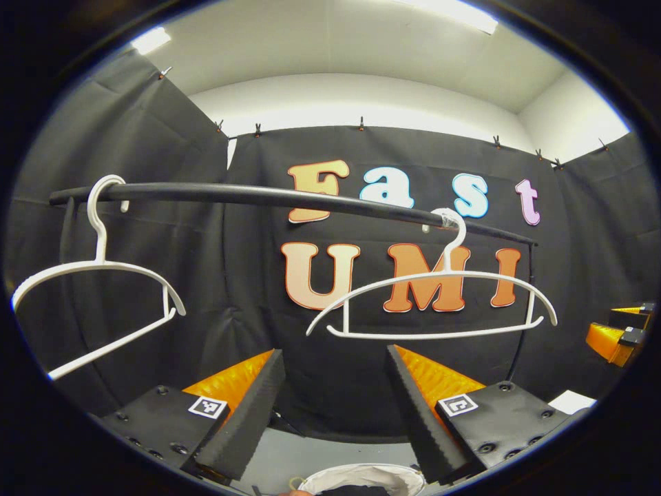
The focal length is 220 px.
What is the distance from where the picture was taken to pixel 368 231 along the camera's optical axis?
93.6 cm

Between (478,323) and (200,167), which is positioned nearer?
(478,323)

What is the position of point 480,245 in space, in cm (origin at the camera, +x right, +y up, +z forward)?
(65.0, 1.4, 79.8)

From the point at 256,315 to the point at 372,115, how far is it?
141.5 cm

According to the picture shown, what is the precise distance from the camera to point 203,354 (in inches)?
28.21

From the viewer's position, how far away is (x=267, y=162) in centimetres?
110.0

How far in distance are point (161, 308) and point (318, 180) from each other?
3.047ft

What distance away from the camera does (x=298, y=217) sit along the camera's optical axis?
1.004 m

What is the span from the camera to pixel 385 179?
3.215 feet

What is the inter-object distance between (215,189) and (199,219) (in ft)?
2.982

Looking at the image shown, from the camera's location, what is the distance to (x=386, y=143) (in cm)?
101.5

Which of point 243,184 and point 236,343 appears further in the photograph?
point 243,184

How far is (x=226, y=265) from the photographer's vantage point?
97.5 centimetres

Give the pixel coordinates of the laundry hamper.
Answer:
(361, 477)

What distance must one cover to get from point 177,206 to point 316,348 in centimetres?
91.7

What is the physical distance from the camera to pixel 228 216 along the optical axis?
101.7 cm

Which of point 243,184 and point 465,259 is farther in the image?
point 243,184

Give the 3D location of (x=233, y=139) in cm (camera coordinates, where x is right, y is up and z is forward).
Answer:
(-63.6, 80.5, 117.4)
